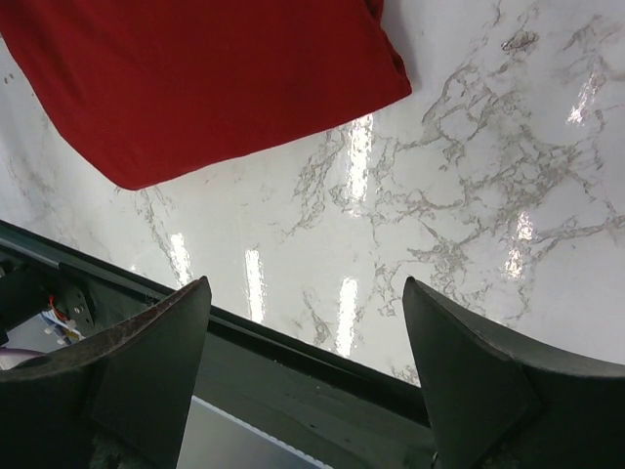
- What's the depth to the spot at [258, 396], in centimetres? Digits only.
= 38.0
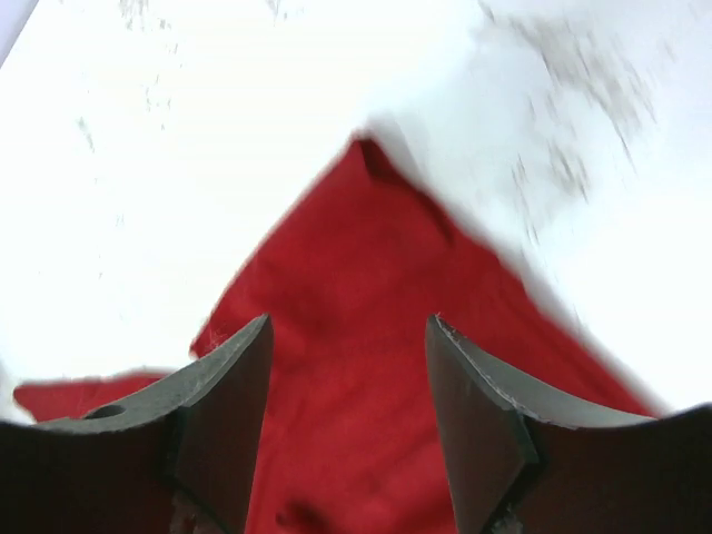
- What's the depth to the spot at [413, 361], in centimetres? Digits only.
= 22.4
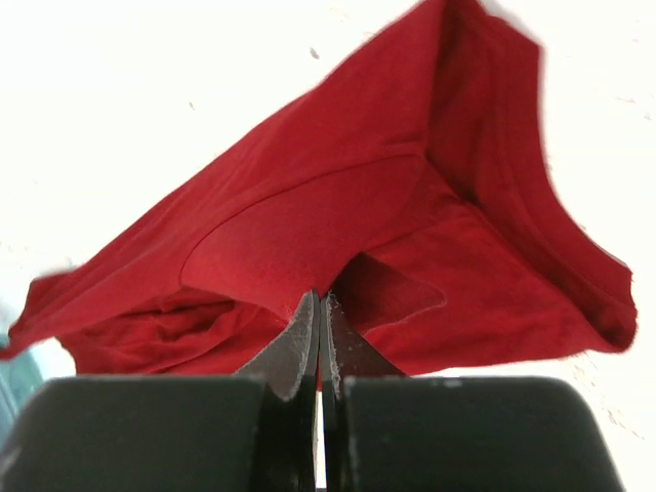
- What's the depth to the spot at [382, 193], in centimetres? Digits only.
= 26.6
